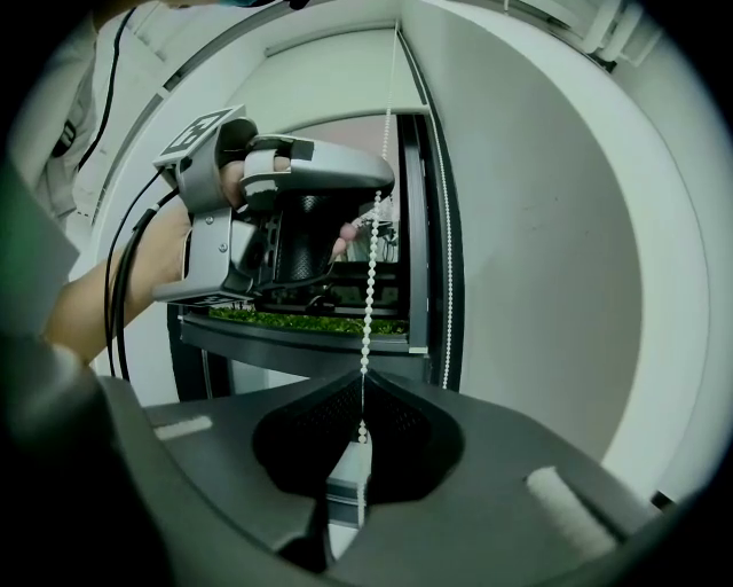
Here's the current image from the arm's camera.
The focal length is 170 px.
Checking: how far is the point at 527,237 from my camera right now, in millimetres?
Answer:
It's 111 millimetres away.
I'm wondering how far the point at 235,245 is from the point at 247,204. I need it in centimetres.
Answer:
They're about 3.7 centimetres apart.
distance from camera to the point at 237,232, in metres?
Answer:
I'd estimate 0.084 metres.
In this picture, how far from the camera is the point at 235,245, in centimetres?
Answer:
The depth is 8.3 centimetres.
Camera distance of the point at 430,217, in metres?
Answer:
0.317 metres, roughly.
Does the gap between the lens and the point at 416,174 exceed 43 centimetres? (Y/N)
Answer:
N.
